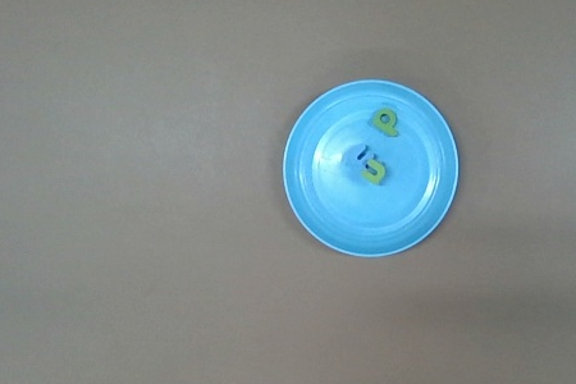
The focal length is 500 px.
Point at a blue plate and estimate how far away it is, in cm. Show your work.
Pixel: (370, 155)
Edge pixels: (343, 250), (398, 84)
Apparent span = √((398 - 343)² + (250 - 84)²) = 175 px
Actual span ≈ 20.0 cm
Depth = focal length × actual span / apparent span = 500 × 20.0 / 175 = 57.1 cm
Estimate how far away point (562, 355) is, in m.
0.622
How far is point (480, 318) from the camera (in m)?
0.617
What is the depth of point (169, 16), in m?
0.573
